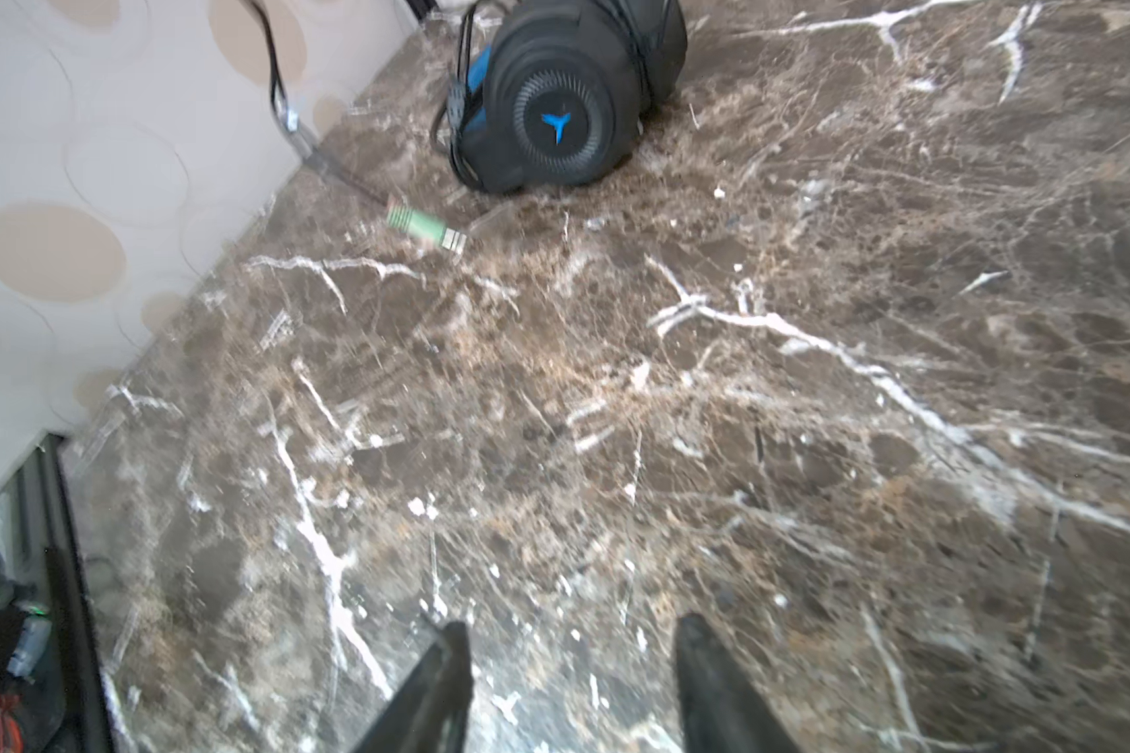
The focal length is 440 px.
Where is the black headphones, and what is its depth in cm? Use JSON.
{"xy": [578, 65], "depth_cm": 25.1}
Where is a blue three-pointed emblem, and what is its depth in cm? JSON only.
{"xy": [551, 120], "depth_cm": 27.2}
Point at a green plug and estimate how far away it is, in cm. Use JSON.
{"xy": [419, 224], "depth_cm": 39.5}
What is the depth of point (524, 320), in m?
0.290
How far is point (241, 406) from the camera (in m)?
0.383
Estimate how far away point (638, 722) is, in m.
0.171
